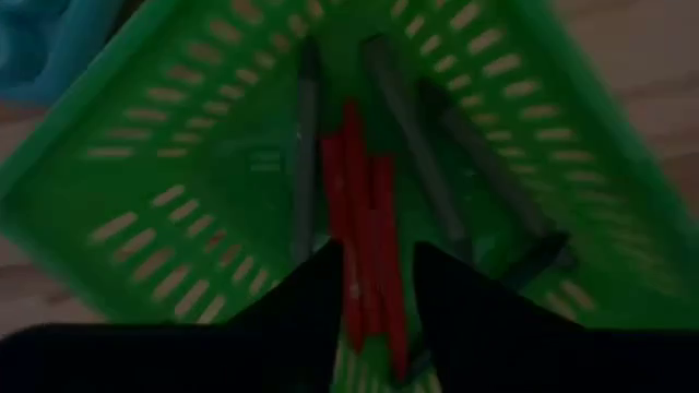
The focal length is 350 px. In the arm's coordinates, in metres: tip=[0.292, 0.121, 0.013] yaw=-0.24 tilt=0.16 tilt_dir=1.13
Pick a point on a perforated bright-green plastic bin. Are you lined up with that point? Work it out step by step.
Perforated bright-green plastic bin: at (146, 179)
Going straight down, the gripper lands at: (378, 242)
Offset right in the picture ≈ -0.073 m
Offset up in the picture ≈ 0.025 m
Picture right, in the arm's axes = (cos(yaw), sin(yaw)) = (cos(-0.24), sin(-0.24)) = (0.971, -0.238)
Picture up, in the arm's axes = (-sin(yaw), cos(yaw)) = (0.238, 0.971)
Move = offset right × picture right + offset up × picture up = -0.073 × (0.971, -0.238) + 0.025 × (0.238, 0.971) = (-0.065, 0.042) m
Goal = tip + move = (0.292, 0.121) + (-0.065, 0.042) = (0.227, 0.163) m
Length of the move = √((-0.065)² + 0.042²) = 0.077 m
Lined up (within 0.02 m)? 0.077 ≥ 0.02, so no
